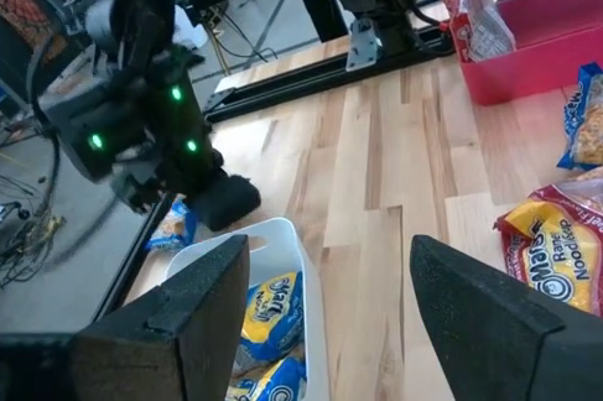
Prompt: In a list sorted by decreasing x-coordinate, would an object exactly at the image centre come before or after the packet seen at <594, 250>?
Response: after

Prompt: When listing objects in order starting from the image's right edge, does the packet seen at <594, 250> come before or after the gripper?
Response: before

